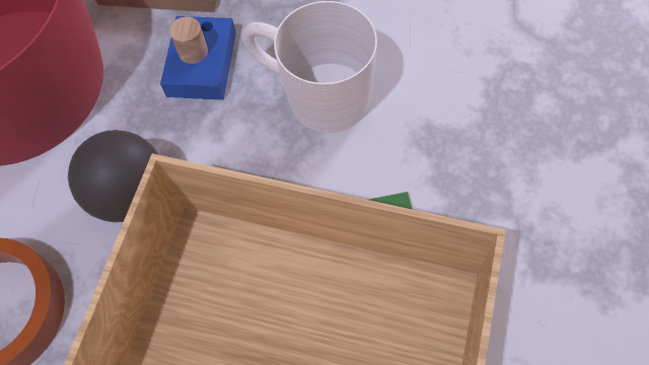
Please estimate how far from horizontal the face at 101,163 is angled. 11°.
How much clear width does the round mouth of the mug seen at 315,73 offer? 71 mm.
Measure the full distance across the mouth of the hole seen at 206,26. 10 mm.
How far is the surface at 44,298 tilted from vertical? 89°.
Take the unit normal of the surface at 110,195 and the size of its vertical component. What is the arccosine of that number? 51°.
